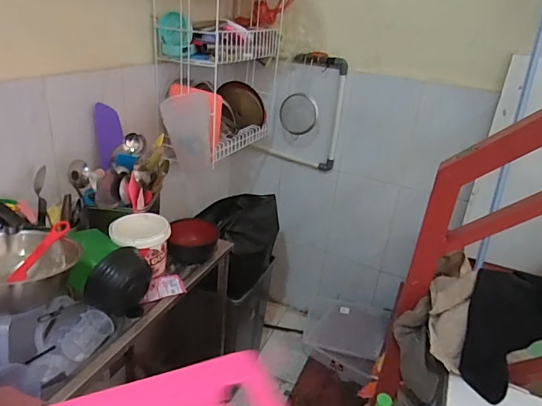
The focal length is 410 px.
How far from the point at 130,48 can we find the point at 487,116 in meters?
1.13

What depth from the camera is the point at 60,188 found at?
1.03 metres

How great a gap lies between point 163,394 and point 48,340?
0.46 meters

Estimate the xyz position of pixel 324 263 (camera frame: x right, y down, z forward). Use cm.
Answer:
(24.0, 27.0, 185.5)

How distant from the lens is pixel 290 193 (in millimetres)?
1817

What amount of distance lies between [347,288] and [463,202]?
0.62 metres

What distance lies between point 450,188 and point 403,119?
2.969 feet

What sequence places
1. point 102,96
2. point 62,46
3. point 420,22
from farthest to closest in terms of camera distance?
point 420,22 → point 102,96 → point 62,46

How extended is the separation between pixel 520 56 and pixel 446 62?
0.730ft

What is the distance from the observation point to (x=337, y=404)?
1333 mm

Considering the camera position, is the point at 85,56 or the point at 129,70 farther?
the point at 129,70

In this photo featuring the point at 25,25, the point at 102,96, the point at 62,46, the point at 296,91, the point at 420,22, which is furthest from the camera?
the point at 296,91

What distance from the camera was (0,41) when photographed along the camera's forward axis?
2.638 ft

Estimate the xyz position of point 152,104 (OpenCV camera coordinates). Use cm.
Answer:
(-35.9, -29.9, 125.6)

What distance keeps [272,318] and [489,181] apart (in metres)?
1.11

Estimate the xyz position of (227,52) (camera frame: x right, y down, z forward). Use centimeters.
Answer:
(-13.3, -46.3, 126.8)

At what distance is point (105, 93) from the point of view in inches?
42.56

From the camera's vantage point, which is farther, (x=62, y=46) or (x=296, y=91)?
(x=296, y=91)

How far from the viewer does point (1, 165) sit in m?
0.86

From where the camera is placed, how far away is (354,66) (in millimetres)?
1564

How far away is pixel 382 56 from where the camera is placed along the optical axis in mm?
1509

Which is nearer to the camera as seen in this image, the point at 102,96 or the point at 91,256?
the point at 91,256

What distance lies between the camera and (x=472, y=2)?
4.270ft
